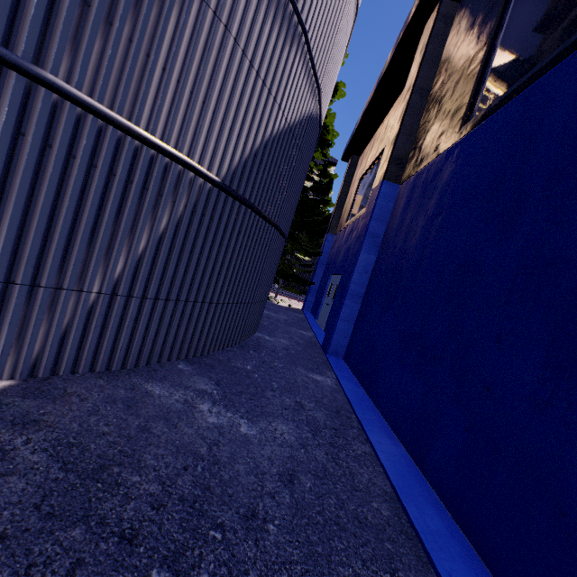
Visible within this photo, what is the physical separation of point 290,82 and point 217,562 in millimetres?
6242

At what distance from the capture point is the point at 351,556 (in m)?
2.11

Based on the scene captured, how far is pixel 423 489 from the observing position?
3.14m

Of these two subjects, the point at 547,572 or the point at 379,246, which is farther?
the point at 379,246

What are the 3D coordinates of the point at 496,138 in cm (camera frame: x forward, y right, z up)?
(406, 293, 211)

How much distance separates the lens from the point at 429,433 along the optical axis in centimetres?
352

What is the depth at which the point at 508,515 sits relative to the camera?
7.50 feet

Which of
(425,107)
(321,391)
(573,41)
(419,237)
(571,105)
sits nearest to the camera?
(571,105)

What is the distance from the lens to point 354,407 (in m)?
4.86

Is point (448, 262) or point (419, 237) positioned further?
point (419, 237)

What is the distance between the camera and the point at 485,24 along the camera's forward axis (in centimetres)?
560

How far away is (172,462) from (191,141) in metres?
3.56

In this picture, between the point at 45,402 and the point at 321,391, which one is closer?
the point at 45,402

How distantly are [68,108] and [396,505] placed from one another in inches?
191

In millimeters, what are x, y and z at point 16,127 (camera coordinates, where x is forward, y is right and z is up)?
(2436, -2295, 1359)

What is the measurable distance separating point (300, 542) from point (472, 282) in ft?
10.8

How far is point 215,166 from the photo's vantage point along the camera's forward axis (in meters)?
4.10

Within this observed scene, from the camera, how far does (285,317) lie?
12.8 meters

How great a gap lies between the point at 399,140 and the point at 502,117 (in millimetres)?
4059

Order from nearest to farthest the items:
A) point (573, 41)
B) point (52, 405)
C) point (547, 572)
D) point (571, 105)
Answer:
1. point (547, 572)
2. point (52, 405)
3. point (571, 105)
4. point (573, 41)

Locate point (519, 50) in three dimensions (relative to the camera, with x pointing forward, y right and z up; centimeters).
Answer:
(440, 353, 364)

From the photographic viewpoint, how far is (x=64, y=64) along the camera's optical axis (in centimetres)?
255

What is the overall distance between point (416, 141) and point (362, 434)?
7.22 meters
